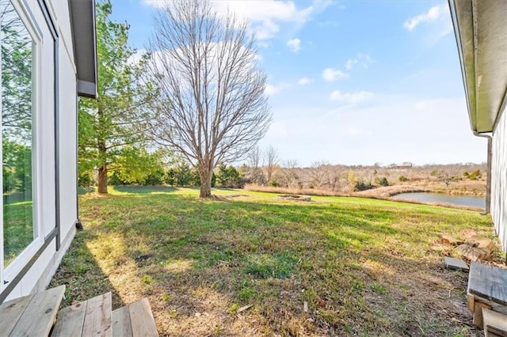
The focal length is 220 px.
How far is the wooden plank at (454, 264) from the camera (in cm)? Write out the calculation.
Edge pixels: (443, 261), (468, 266)
Physical span ~ 36.1 cm
Apparent span = sqrt((468 - 443)**2 + (266 - 261)**2) = 25 px
Depth = focal length * physical span / apparent span = 220 * 36.1 / 25 = 317.7 cm
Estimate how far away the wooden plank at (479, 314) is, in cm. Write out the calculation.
Edge pixels: (483, 303), (474, 325)
Physical span ~ 21.0 cm
Apparent span = sqrt((483 - 474)**2 + (325 - 303)**2) = 24 px
Depth = focal length * physical span / apparent span = 220 * 21.0 / 24 = 192.5 cm
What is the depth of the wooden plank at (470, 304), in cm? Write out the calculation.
Edge pixels: (470, 294), (472, 312)
Physical span ~ 16.2 cm
Apparent span = sqrt((472 - 470)**2 + (312 - 294)**2) = 18 px
Depth = focal length * physical span / apparent span = 220 * 16.2 / 18 = 198.0 cm
